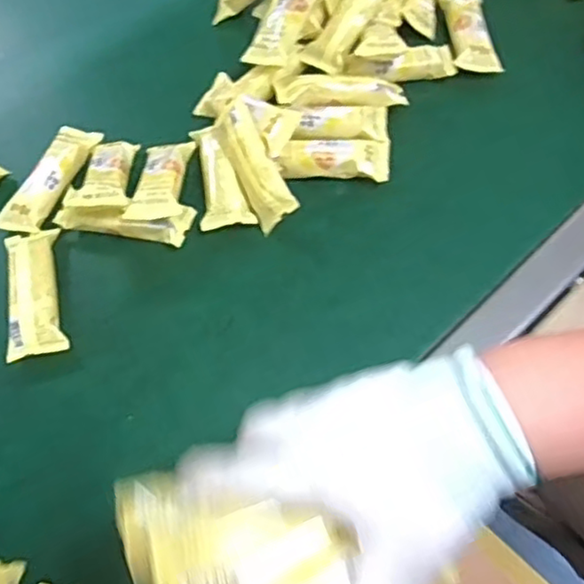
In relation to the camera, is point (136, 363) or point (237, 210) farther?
point (237, 210)

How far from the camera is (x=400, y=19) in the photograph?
73.8cm

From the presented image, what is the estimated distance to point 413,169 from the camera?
66.4cm

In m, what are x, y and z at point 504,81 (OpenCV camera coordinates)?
(0.227, -0.229, 0.724)

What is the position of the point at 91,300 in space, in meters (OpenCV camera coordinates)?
(-0.187, 0.008, 0.596)

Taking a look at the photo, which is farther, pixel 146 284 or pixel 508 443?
pixel 146 284

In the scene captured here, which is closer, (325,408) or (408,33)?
(325,408)

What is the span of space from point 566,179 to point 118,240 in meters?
0.445

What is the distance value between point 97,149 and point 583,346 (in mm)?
518

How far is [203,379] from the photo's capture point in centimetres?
56.3

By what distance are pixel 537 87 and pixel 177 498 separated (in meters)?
0.592

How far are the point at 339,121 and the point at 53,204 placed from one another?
0.300m

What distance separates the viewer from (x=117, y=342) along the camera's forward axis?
577 mm

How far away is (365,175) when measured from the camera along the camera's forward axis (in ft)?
2.140

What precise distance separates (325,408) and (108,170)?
38.3 cm

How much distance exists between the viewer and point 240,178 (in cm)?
63.4

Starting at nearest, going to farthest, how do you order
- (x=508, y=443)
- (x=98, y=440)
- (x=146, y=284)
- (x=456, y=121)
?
(x=508, y=443) → (x=98, y=440) → (x=146, y=284) → (x=456, y=121)

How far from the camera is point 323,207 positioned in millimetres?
646

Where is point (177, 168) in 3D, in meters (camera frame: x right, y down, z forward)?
(-0.113, -0.122, 0.634)

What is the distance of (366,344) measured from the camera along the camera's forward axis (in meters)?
0.600

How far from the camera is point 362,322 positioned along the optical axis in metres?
0.605

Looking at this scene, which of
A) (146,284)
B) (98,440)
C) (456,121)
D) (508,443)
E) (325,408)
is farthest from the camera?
(456,121)

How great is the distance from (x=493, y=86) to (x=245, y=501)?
57.1 centimetres
